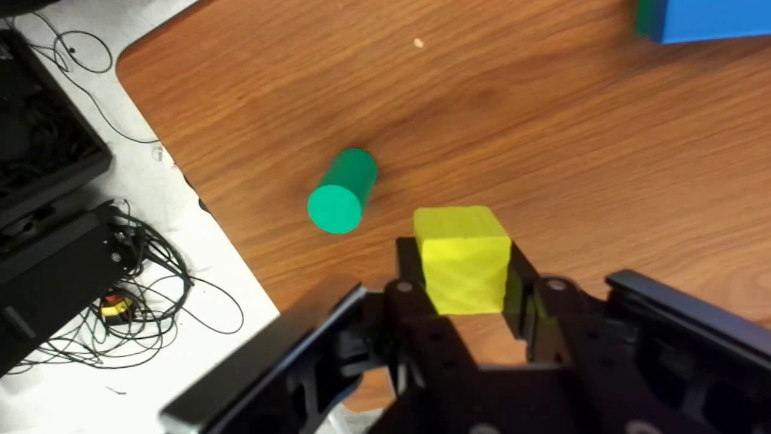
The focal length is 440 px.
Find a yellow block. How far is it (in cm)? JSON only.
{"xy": [463, 274], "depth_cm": 15.0}
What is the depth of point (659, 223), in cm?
27.3
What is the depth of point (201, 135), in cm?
29.7
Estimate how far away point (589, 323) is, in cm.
10.2
